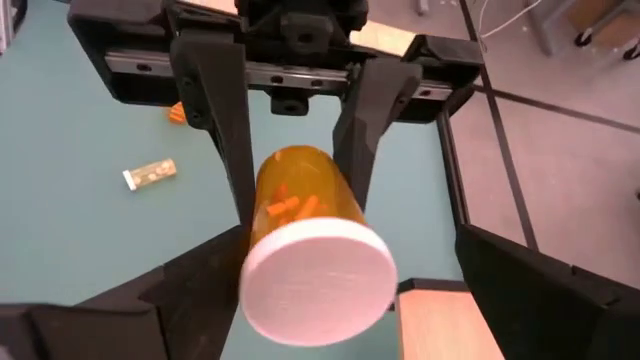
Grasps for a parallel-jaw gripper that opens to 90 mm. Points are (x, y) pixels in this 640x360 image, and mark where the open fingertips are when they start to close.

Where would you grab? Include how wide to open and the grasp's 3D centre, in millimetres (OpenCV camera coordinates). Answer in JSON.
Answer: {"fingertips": [[146, 162], [158, 187]], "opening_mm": 42, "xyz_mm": [-234, -10, 445]}

